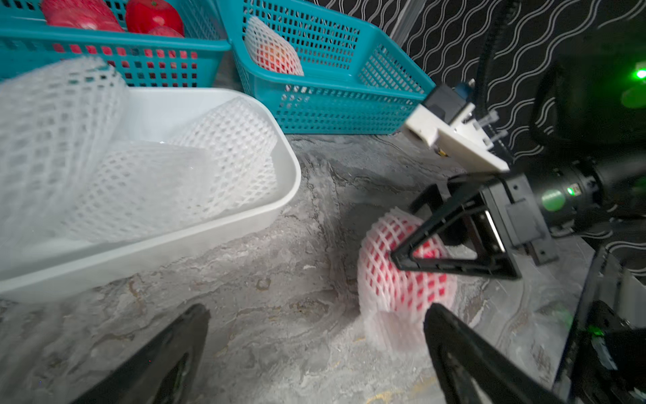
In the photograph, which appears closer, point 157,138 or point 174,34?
point 157,138

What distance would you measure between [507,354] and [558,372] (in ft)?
0.246

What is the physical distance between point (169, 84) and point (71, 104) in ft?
0.419

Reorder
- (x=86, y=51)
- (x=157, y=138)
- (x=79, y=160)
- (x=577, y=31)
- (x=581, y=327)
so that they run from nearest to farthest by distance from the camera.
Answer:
1. (x=79, y=160)
2. (x=86, y=51)
3. (x=157, y=138)
4. (x=581, y=327)
5. (x=577, y=31)

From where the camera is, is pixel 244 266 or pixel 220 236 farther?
pixel 244 266

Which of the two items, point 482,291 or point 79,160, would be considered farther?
point 482,291

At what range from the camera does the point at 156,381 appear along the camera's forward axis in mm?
68

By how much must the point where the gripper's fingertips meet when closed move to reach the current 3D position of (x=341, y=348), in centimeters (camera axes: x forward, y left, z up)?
(11.6, -2.2, -8.8)

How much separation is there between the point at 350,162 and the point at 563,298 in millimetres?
391

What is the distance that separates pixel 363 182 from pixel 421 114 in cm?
18.3

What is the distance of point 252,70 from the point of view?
22.8cm

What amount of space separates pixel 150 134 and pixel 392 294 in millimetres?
294

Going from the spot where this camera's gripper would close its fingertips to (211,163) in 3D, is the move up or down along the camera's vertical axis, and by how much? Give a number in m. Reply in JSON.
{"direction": "up", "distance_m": 0.074}

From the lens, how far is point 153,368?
66mm

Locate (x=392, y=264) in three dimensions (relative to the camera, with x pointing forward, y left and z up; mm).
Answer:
(182, -60, -55)

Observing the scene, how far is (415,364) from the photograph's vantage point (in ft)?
0.738

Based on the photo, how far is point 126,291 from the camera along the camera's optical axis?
183 millimetres

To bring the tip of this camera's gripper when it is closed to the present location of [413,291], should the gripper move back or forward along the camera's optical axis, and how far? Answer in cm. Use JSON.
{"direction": "forward", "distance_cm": 8.3}

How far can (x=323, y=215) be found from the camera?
29.2cm

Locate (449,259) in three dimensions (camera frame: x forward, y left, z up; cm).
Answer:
(18.1, -10.5, -5.1)

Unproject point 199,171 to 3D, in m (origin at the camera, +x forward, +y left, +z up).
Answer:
(0.198, 0.104, 0.016)

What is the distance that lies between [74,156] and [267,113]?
0.556ft

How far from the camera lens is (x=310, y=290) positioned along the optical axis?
232 millimetres

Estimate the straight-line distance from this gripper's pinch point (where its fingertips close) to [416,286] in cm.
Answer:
11.5

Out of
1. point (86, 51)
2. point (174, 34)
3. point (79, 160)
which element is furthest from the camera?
point (174, 34)

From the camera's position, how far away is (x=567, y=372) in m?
0.281

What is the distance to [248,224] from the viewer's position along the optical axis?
8.07 inches
